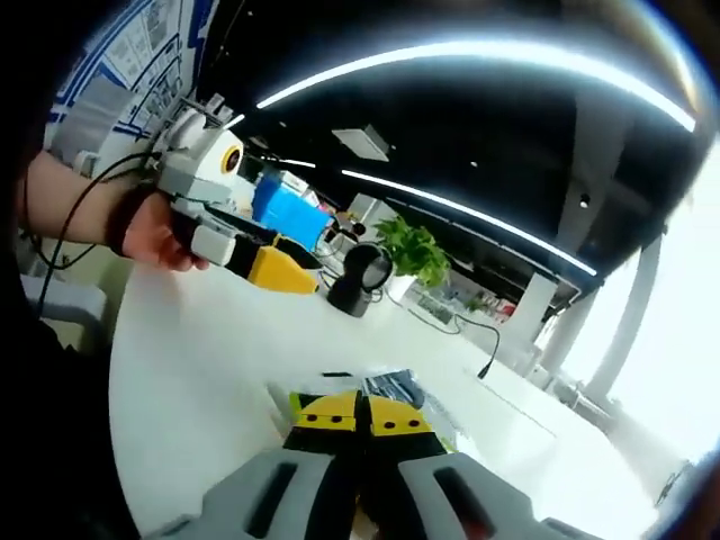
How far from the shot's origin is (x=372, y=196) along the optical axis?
18.718ft

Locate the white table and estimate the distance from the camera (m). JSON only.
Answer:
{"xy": [191, 371], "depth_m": 0.112}

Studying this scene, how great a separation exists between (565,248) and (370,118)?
3.79 meters

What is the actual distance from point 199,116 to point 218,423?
0.704 ft

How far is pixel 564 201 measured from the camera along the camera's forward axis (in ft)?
7.26

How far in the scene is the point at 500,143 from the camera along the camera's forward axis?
221.0 cm

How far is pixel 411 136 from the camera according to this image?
3165 millimetres

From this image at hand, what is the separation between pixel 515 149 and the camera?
2.11 m

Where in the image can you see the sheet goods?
(394, 388)

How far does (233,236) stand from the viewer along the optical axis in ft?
0.46

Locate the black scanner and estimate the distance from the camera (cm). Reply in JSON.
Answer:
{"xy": [358, 281], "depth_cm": 42.7}

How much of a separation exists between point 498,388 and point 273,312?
20.37 inches

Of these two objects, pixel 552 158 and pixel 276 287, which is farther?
pixel 552 158

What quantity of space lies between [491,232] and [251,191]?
473.6 centimetres

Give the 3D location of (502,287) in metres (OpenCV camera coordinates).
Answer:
(3.076, 0.228, 5.173)

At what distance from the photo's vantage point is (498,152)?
2367 millimetres

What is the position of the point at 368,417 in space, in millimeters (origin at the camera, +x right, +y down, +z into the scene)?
(-3, 61, 91)

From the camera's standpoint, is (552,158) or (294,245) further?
(552,158)

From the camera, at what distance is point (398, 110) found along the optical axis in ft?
8.90

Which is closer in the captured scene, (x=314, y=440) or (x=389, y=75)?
(x=314, y=440)
